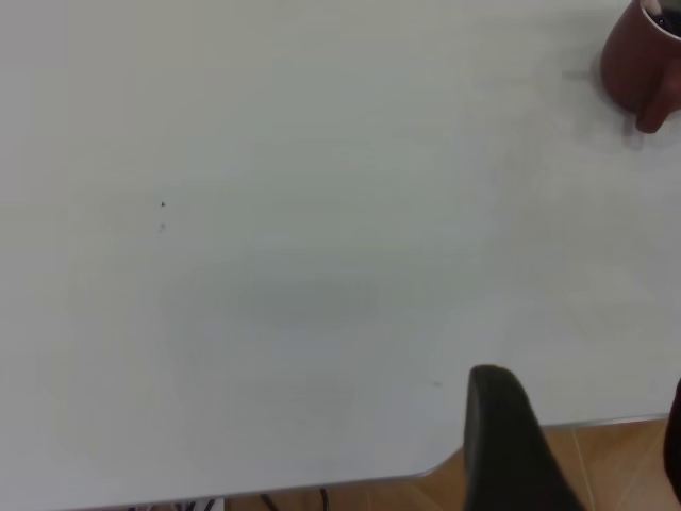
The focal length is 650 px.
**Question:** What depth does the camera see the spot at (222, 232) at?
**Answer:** 20.8 inches

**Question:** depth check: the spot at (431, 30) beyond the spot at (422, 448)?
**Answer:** yes

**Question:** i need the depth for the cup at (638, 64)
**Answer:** 21.3 inches

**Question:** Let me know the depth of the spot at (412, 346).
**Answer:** 19.2 inches

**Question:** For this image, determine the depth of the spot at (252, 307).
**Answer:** 19.7 inches

